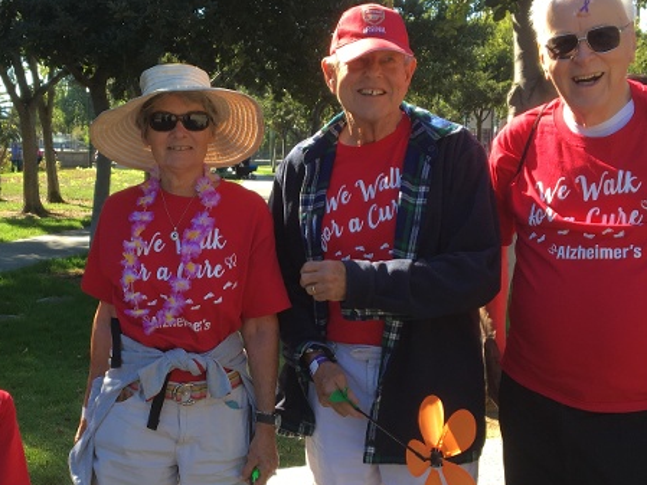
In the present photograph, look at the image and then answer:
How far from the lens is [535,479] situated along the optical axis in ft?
8.50

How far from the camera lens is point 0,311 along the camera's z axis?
27.9 feet

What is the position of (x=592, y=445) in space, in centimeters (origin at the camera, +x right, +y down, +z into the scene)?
(64, 49, 242)

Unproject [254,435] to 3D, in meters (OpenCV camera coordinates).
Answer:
(-0.18, 0.52, 2.62)

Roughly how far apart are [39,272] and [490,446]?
7.88 meters

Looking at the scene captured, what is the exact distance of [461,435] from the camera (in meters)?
2.47

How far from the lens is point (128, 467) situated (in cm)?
255

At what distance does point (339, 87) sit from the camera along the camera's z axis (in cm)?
264

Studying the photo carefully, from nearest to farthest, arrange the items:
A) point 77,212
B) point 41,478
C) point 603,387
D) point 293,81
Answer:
point 603,387
point 41,478
point 293,81
point 77,212

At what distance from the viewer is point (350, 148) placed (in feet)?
8.81

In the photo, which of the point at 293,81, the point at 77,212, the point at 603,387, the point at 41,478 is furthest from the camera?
the point at 77,212

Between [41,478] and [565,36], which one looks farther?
[41,478]

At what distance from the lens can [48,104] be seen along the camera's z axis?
21.1 m

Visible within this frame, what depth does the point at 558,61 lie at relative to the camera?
243 cm

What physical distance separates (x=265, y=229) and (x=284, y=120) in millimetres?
40910

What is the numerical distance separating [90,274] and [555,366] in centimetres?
125

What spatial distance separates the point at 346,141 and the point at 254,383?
27.6 inches

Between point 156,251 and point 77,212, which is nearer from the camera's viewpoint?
point 156,251

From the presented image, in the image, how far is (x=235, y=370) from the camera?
262 centimetres

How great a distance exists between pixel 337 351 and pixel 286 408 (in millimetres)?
234

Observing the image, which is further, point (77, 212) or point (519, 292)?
point (77, 212)

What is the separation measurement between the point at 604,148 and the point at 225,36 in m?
8.02

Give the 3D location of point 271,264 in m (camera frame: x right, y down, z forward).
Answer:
(-0.14, 0.06, 2.64)
